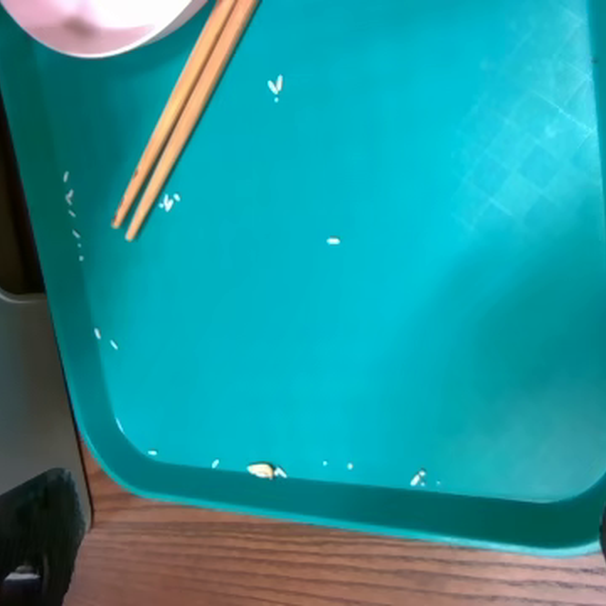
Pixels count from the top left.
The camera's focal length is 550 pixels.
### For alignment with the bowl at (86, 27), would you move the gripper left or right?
left

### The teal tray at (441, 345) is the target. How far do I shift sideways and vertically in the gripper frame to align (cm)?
right 4.1 centimeters and down 3.8 centimeters

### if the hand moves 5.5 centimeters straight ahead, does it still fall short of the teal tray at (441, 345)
yes

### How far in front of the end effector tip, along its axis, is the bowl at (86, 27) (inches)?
8.5 inches

